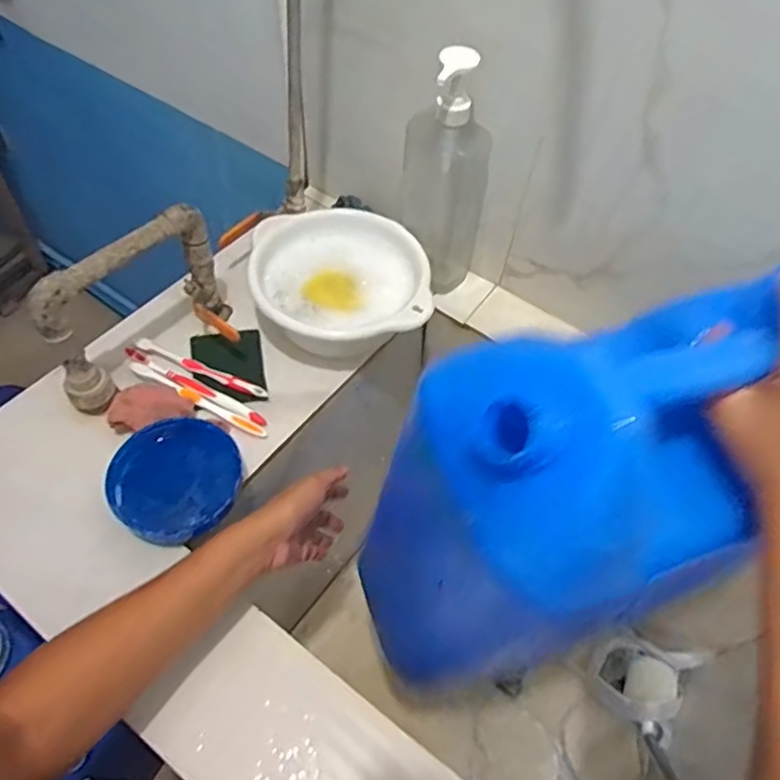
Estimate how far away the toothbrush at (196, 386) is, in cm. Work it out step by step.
Opposite edges: (126, 348), (266, 425)
Real size across the view ~ 17.8 cm
Apparent size = sqrt((266 - 126)**2 + (425 - 348)**2) = 160 px
Focal length ~ 600 px
Distance from the camera = focal length * real size / apparent size = 600 * 17.8 / 160 = 66.8 cm
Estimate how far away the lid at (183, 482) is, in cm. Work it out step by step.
Opposite edges: (104, 481), (243, 481)
Real size across the view ~ 13.5 cm
Apparent size = 243 - 104 = 139 px
Distance from the camera = focal length * real size / apparent size = 600 * 13.5 / 139 = 58.3 cm
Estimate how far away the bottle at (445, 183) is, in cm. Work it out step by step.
Opposite edges: (466, 45), (434, 293)
Real size across the view ~ 28.4 cm
Apparent size = sqrt((466 - 434)**2 + (293 - 45)**2) = 250 px
Distance from the camera = focal length * real size / apparent size = 600 * 28.4 / 250 = 68.2 cm
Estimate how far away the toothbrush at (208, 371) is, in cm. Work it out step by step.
Opposite edges: (136, 342), (268, 397)
Real size across the view ~ 16.3 cm
Apparent size = sqrt((268 - 136)**2 + (397 - 342)**2) = 143 px
Distance from the camera = focal length * real size / apparent size = 600 * 16.3 / 143 = 68.4 cm
